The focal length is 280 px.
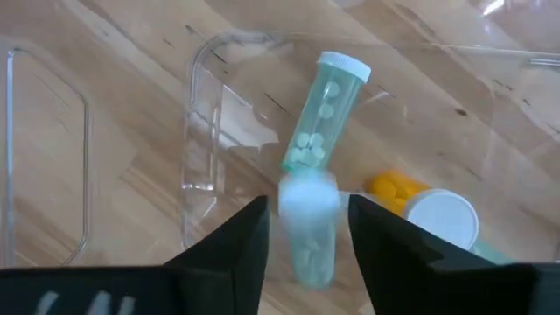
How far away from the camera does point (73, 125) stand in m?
0.17

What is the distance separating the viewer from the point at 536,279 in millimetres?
35

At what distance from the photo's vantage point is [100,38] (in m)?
0.17

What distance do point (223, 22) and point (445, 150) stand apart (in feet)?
0.48

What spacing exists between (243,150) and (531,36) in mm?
173

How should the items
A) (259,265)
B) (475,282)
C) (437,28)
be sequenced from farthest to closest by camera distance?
1. (437,28)
2. (259,265)
3. (475,282)

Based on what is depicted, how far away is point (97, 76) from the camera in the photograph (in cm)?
16.9

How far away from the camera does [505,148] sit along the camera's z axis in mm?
160

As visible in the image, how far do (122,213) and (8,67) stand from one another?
113 mm

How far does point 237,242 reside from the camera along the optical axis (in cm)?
6.7

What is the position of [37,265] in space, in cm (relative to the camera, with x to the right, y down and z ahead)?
(-16.5, 7.2, 18.5)

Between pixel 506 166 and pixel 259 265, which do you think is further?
pixel 506 166

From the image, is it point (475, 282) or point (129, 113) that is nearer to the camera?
point (475, 282)

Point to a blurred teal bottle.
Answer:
[308, 229]

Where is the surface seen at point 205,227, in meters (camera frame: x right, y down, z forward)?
(-0.050, 0.044, 0.176)

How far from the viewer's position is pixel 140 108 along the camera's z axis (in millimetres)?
170

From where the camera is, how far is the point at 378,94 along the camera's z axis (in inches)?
6.34
